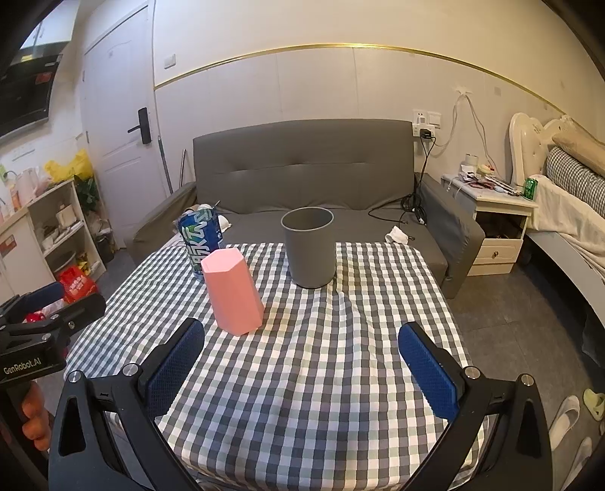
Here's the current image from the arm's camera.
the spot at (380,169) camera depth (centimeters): 101
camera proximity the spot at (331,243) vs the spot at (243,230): spot at (331,243)
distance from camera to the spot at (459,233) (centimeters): 66
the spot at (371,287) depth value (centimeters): 33
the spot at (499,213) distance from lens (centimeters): 98
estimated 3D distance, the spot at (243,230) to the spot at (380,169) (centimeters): 70
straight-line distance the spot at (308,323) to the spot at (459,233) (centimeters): 66
